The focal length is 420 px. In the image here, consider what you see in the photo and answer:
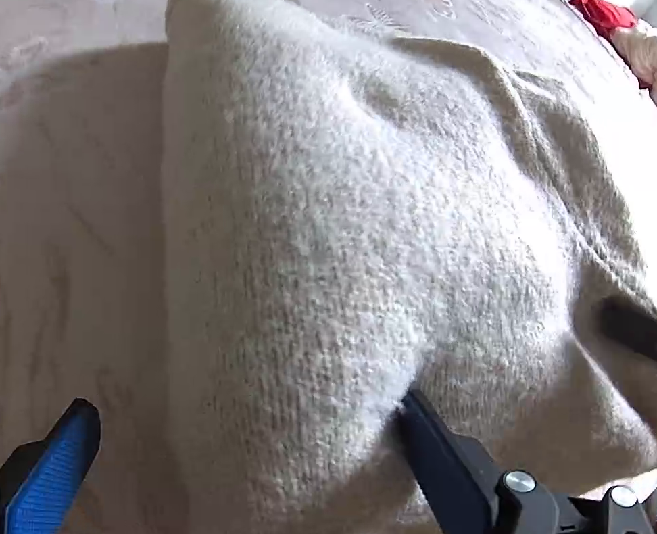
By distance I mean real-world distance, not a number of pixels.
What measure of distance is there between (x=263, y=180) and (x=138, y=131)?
9.6 centimetres

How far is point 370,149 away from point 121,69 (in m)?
0.150

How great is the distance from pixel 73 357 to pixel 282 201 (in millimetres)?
90

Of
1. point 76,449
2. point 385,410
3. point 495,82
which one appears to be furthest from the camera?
point 495,82

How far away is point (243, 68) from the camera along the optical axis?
13.6cm

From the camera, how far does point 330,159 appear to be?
0.438 feet

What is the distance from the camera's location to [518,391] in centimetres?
14.6

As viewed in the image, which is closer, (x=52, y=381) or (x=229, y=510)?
(x=229, y=510)

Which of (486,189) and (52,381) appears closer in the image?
(52,381)

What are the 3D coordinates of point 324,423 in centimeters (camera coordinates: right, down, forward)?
(0.0, 4.0, 10.1)

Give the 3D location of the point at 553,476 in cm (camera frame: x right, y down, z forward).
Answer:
(10.3, 8.6, 14.5)

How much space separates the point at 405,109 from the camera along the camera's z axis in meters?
0.175

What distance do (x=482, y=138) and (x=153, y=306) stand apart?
168 millimetres

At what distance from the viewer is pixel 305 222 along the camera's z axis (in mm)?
119

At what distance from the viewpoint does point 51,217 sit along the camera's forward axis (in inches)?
5.57

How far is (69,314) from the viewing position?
5.05 inches

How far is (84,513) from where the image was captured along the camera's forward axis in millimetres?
100

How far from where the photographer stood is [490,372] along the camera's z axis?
0.465ft

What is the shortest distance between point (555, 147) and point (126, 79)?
0.248 metres

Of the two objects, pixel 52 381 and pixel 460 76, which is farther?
pixel 460 76

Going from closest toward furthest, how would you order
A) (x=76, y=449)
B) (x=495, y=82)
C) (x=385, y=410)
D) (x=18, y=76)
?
(x=76, y=449) < (x=385, y=410) < (x=18, y=76) < (x=495, y=82)

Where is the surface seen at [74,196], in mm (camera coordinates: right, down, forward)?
(-105, -31, 150)

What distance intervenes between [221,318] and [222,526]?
5.8 centimetres
